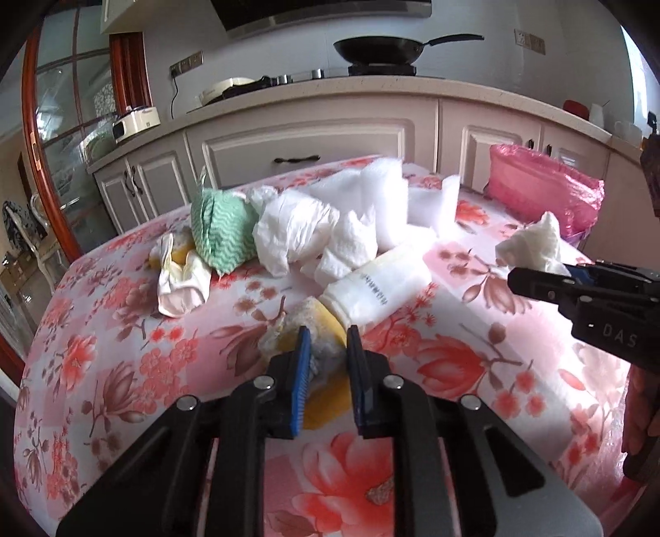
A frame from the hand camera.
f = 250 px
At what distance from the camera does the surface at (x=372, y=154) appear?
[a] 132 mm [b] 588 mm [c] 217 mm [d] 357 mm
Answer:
[b] 588 mm
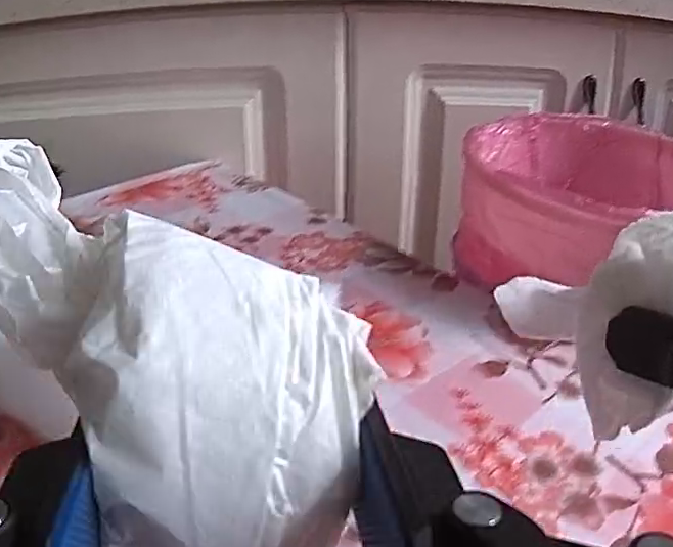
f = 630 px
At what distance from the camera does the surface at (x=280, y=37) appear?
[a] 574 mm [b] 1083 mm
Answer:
[a] 574 mm
